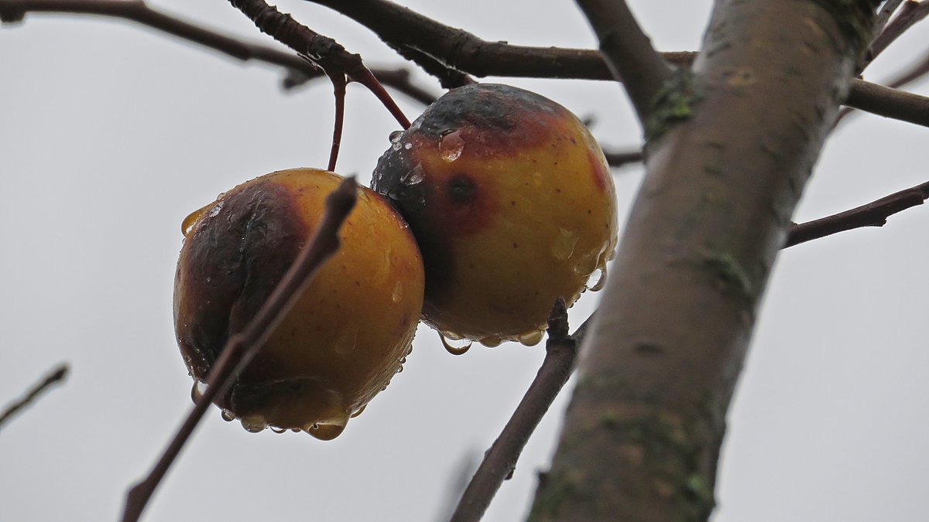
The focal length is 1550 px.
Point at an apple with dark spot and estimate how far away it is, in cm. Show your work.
Position in the image: (502, 210)
Endpoints: (475, 86), (528, 343)
Apparent span = √((528 − 475)² + (343 − 86)²) = 262 px
Actual span ≈ 3.7 cm
Depth = focal length × actual span ÷ apparent span = 1550 × 3.7 ÷ 262 = 21.9 cm
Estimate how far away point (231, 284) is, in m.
0.202
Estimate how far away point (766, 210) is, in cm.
15.0
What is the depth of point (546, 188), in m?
0.214
